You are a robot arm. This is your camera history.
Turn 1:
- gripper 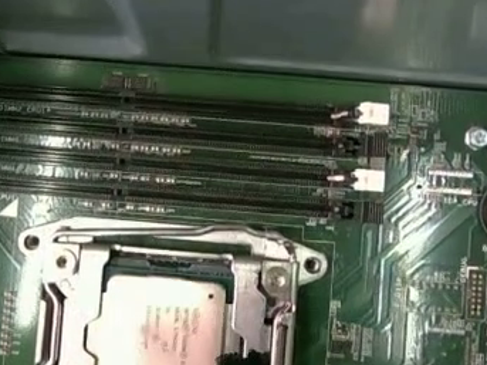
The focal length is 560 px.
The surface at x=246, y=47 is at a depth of 6.5 in.
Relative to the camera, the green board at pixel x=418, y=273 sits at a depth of 7.6 in.
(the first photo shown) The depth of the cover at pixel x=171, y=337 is 7.1 in.
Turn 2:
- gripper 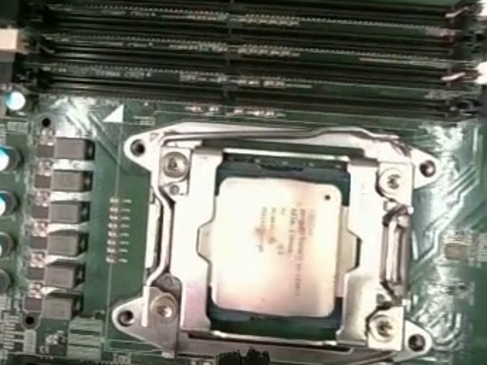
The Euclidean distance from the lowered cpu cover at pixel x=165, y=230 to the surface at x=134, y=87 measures 1.9 in.
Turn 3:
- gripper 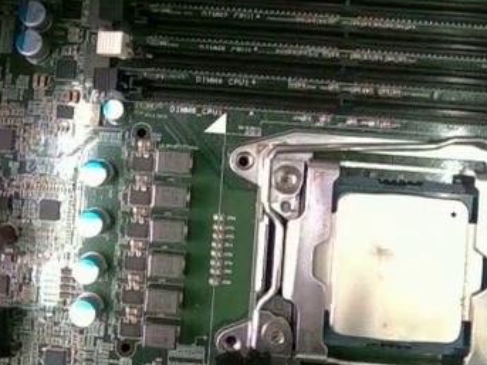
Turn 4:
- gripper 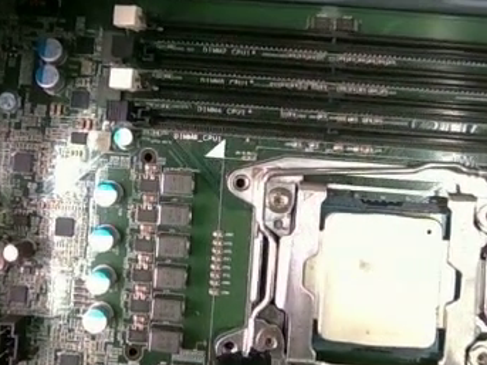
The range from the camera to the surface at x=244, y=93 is 7.5 in.
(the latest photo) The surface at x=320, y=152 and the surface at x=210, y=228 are 1.8 in apart.
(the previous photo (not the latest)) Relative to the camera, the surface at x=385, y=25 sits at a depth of 6.9 in.
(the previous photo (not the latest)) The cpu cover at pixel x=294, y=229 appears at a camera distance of 6.6 in.
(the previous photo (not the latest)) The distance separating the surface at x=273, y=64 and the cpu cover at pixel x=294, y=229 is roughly 2.0 in.
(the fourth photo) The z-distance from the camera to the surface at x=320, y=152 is 7.6 in.
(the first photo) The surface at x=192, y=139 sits 7.4 in from the camera.
